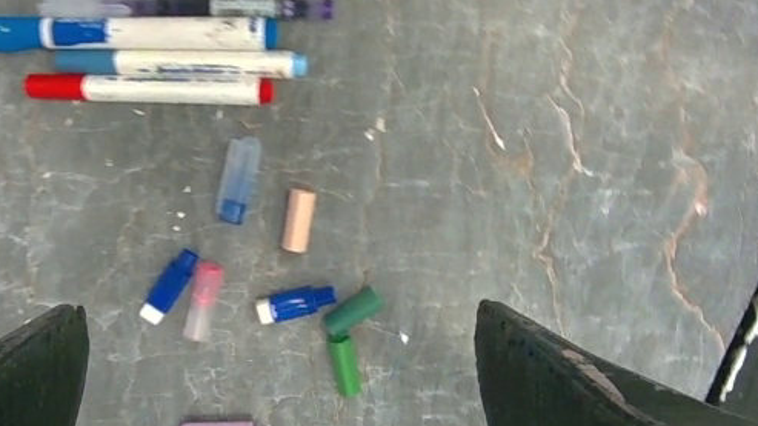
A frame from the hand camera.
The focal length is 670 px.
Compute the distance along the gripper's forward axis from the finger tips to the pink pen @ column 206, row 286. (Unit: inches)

4.4 in

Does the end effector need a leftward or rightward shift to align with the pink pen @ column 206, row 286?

left

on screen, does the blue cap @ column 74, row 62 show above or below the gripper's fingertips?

above

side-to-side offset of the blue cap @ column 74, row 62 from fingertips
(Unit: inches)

left: 3.9 in

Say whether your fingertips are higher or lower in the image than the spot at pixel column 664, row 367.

higher

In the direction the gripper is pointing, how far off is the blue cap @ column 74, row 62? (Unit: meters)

0.189 m

